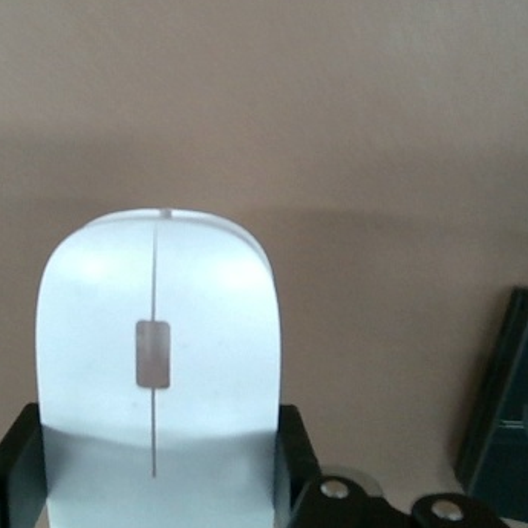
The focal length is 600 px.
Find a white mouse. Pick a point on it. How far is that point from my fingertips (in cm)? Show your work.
Where the fingertips would meet: pixel (160, 454), depth ≈ 16.4 cm
White mouse: pixel (159, 331), depth ≈ 12.9 cm
Forward = object depth - fingertip depth = 12.9 - 16.4 = -3.5 cm
Right of the fingertips ≈ 0.2 cm
Down from the fingertips ≈ -4.0 cm
Distance = sqrt(forward^2 + right^2 + down^2) = sqrt((-3.5)^2 + 0.2^2 + (-4.0)^2) = 5.3 cm
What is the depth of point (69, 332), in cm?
13.1
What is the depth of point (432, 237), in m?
0.207
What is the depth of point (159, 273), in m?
0.127
